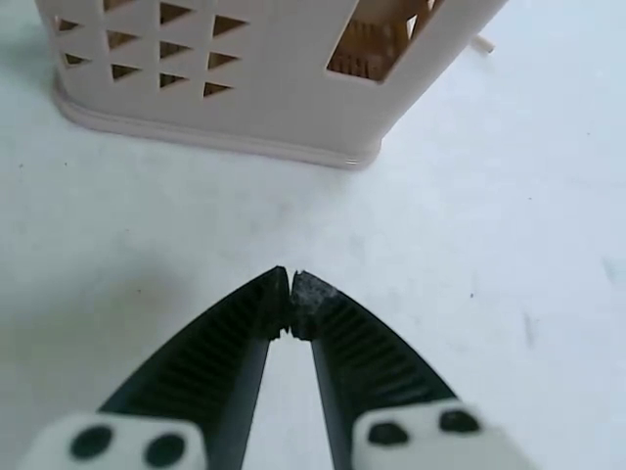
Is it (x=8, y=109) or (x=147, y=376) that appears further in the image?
(x=8, y=109)

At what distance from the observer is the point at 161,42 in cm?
15.1

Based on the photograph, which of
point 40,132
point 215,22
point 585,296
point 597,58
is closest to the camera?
point 215,22

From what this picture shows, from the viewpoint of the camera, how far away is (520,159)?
26.9cm

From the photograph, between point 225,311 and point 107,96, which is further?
point 107,96

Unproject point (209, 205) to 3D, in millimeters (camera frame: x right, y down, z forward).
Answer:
(-50, -13, 193)

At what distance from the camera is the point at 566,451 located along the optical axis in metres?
0.20

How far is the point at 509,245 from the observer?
23.7 centimetres

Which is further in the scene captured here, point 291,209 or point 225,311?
point 291,209

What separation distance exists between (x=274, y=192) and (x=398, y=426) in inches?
5.62

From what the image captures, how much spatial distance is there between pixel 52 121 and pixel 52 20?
0.195ft

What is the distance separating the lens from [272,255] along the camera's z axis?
0.19 m

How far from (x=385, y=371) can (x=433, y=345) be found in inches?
4.44

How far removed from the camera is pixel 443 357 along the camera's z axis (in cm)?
19.7

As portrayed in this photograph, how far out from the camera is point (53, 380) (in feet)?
0.49

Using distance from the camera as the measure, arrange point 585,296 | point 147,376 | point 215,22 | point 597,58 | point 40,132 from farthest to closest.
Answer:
point 597,58 > point 585,296 > point 40,132 > point 215,22 > point 147,376

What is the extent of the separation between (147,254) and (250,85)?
7.7 cm

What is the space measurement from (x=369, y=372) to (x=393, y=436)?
0.02 meters

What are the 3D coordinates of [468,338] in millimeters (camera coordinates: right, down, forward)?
(67, 48, 205)

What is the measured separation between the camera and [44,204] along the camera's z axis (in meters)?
0.17

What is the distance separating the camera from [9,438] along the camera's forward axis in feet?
0.45

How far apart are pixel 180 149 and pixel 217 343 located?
0.12 meters

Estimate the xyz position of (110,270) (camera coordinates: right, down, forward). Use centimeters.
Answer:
(-8.2, 1.3, 16.9)
